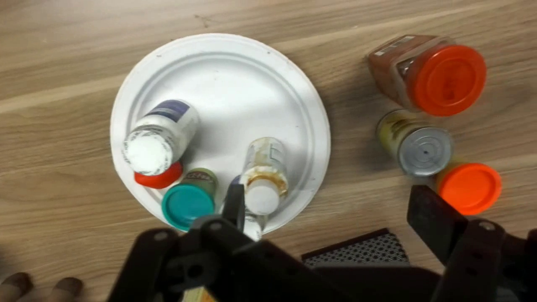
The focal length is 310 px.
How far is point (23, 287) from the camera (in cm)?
39.5
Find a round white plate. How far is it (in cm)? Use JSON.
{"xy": [252, 95], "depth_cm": 30.3}
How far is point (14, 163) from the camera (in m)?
0.34
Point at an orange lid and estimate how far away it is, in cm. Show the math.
Position in the image: (446, 74)
Edges: (444, 116), (447, 44)
Apparent span = sqrt((447 - 444)^2 + (116 - 44)^2) = 72 px
Actual span ≈ 4.4 cm
Distance = focal length * actual span / apparent span = 310 * 4.4 / 72 = 18.9 cm
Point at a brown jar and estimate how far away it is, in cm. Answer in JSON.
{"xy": [428, 70], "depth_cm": 19.1}
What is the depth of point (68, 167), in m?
0.34
